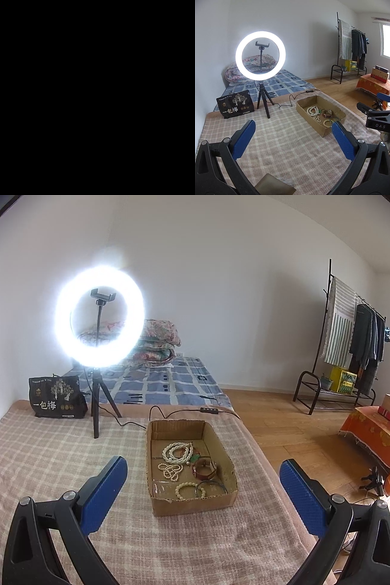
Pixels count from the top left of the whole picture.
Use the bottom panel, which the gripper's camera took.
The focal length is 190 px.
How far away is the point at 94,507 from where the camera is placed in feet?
0.203

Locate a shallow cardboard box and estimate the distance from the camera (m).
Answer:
(191, 505), 0.276 m

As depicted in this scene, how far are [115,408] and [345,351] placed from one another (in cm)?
221.7

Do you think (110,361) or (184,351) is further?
(184,351)

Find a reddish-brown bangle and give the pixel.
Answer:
(204, 470)

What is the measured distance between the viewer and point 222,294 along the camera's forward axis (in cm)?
158.1

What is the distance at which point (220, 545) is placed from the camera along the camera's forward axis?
0.234 meters

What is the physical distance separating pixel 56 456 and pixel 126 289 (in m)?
0.466

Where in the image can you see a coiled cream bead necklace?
(177, 451)

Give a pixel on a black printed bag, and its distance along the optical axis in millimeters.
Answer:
[54, 397], 510 millimeters

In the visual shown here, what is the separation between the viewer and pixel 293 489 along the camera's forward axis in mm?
78

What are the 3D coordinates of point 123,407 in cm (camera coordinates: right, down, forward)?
(-26.9, 6.3, 66.3)

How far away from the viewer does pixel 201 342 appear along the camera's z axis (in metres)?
1.737

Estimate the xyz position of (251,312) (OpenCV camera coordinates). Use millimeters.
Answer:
(560, -784, 1671)

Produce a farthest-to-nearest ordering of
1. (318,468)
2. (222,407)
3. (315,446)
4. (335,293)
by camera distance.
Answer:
(335,293), (315,446), (318,468), (222,407)

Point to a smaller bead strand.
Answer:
(170,470)

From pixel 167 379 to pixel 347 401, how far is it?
268.3 cm

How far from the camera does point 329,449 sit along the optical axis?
1048mm

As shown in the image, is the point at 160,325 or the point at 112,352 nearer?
the point at 112,352

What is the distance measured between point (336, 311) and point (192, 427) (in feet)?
6.222

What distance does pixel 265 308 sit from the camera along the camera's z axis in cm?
166.7

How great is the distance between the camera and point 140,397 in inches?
31.15

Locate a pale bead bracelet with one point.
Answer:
[187,490]
